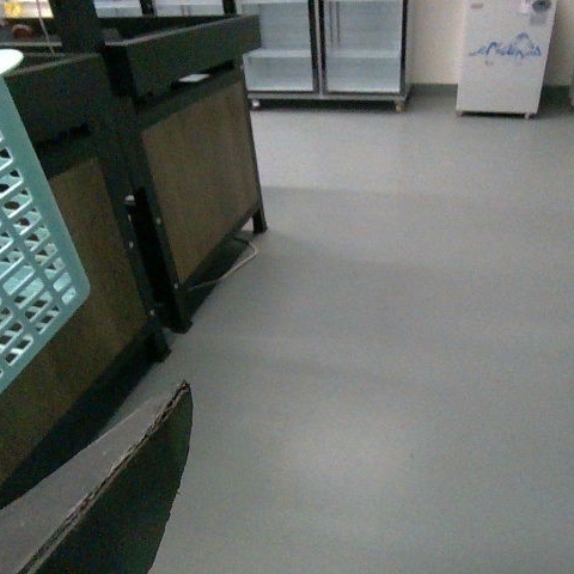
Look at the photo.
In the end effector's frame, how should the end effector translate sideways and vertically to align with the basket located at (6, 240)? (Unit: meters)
In gripper coordinates, pointing the fingers straight at the basket located at (6, 240) calls for a shift of 0.247 m to the left and 0.064 m down.
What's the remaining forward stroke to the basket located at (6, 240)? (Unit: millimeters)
The gripper's remaining advance to be level with the basket located at (6, 240) is 226 mm.
